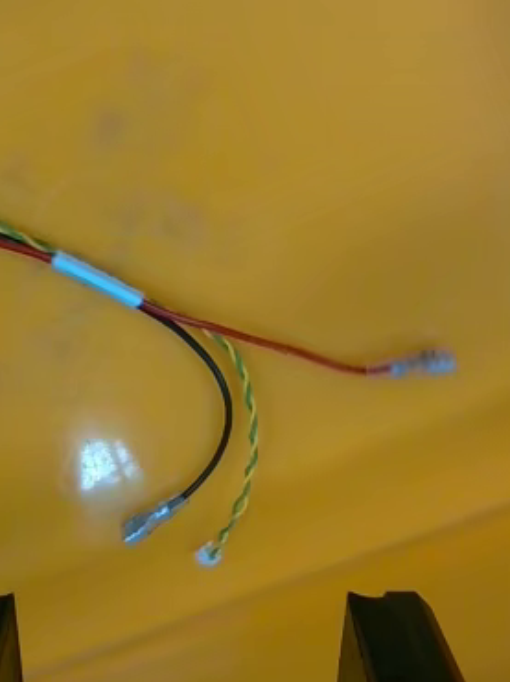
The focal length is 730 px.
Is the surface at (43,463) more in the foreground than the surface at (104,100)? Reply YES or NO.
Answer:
NO
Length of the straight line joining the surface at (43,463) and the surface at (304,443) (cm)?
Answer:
7.4 cm
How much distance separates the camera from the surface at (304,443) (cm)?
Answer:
21.3 cm
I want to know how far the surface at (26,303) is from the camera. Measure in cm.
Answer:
17.6 cm
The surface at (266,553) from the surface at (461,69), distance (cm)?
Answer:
15.1 cm
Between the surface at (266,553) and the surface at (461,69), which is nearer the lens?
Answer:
the surface at (461,69)
